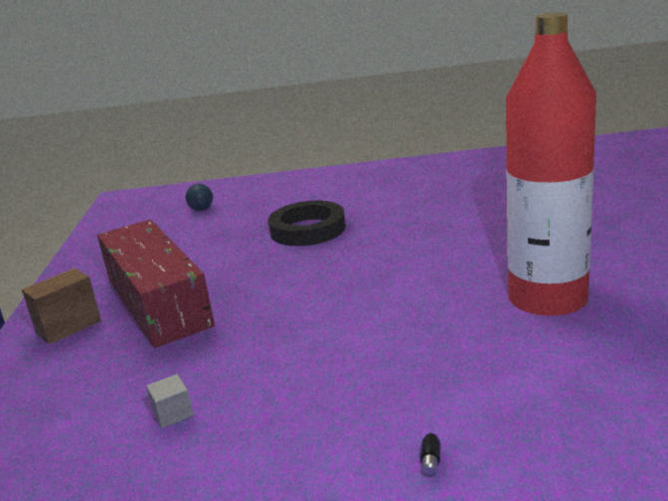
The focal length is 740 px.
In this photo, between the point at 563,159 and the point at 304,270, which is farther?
the point at 304,270

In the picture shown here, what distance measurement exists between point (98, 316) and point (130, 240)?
0.11m

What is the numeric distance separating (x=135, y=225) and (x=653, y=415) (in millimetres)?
672

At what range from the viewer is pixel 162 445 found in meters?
0.68

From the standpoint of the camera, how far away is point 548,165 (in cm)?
74.0

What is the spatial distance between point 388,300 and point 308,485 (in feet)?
1.02

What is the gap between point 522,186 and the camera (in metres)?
0.77

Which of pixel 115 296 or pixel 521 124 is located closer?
pixel 521 124

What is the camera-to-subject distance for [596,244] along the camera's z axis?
0.95 meters

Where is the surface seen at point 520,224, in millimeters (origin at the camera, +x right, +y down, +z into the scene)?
(197, -28, 786)

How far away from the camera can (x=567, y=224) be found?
2.513ft

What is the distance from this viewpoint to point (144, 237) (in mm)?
957

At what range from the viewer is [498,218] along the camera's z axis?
41.83 inches

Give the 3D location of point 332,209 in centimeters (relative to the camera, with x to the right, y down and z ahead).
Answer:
(-0.2, -6.1, 109.9)

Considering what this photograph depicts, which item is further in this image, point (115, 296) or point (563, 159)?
point (115, 296)

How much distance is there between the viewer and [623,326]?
0.78 metres

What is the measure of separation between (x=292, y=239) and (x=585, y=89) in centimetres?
46.7

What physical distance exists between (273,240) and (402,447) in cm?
49.3

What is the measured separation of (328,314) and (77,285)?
0.991 ft

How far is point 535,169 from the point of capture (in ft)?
2.45

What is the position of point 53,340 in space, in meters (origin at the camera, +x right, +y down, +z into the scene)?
(-0.334, 0.107, 0.878)
